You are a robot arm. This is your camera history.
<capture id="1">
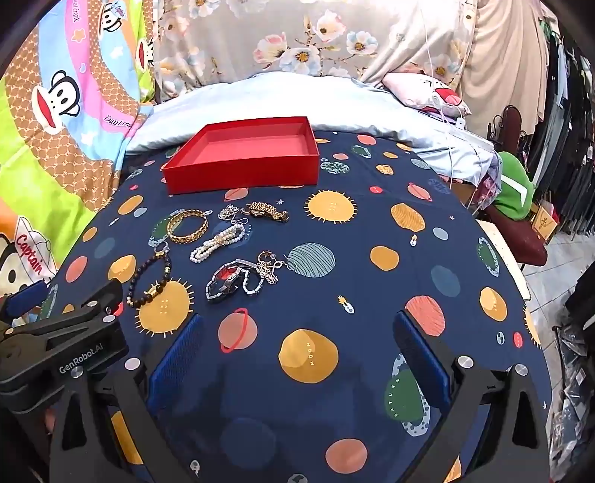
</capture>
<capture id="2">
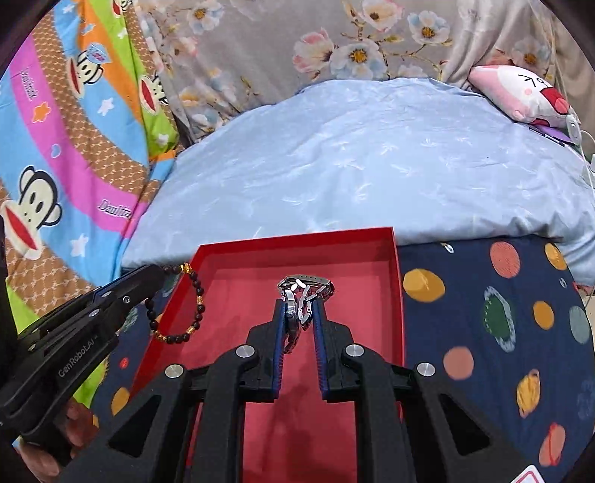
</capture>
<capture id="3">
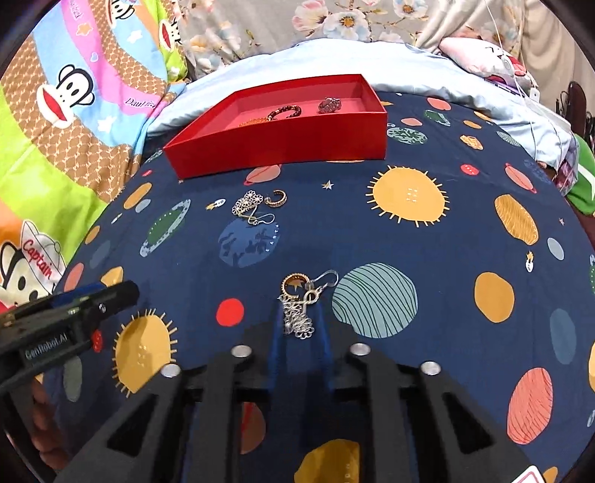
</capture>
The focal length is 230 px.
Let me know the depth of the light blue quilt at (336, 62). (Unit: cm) 54.4 cm
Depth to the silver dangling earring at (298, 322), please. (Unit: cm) 12.4 cm
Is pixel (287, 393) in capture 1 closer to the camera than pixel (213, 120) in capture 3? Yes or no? yes
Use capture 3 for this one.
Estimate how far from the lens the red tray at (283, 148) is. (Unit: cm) 21.5 cm
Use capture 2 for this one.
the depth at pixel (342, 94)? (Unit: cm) 72.0 cm
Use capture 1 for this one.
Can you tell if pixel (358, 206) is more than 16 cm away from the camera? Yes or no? yes
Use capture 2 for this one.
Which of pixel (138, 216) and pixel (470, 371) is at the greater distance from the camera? pixel (138, 216)
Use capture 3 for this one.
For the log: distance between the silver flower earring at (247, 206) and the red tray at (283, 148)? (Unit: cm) 7.0 cm
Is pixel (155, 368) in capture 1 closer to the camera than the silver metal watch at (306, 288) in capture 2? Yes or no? yes
